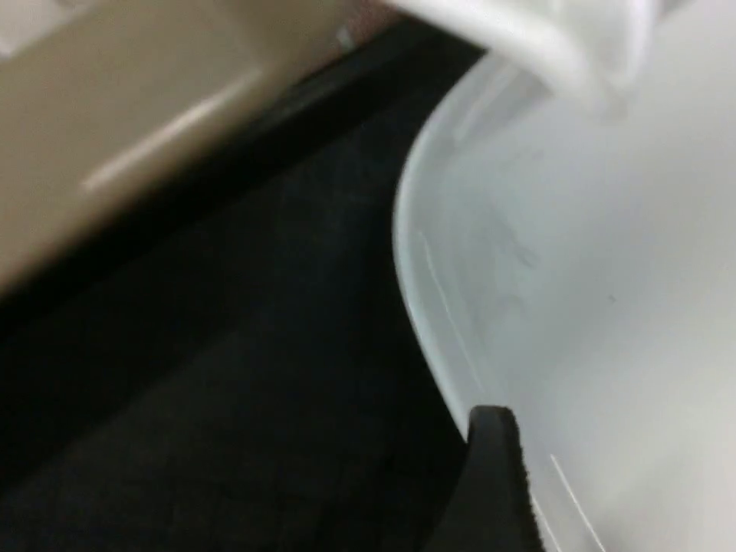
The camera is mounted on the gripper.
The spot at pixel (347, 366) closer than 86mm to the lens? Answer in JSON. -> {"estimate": false}
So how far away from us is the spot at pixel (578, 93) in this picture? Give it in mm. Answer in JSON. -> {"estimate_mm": 146}
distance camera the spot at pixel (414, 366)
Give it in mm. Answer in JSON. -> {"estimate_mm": 140}
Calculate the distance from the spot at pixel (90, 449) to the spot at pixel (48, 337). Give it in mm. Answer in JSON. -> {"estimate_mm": 21}
